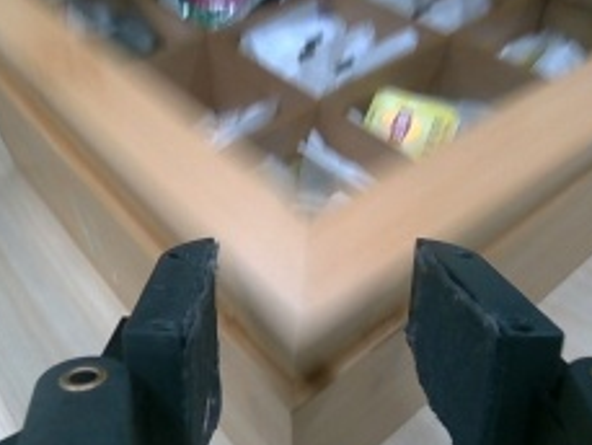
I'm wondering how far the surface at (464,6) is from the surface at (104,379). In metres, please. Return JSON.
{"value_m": 0.260}
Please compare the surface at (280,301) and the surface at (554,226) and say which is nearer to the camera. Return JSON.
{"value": "surface at (280,301)"}
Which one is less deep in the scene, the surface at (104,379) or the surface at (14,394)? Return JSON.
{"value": "surface at (104,379)"}
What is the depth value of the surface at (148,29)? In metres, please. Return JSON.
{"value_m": 0.262}
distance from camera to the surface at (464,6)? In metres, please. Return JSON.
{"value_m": 0.272}
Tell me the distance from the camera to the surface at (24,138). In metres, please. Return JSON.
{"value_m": 0.222}
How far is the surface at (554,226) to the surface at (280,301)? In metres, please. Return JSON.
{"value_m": 0.104}
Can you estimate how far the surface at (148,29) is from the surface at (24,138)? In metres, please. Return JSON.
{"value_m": 0.080}
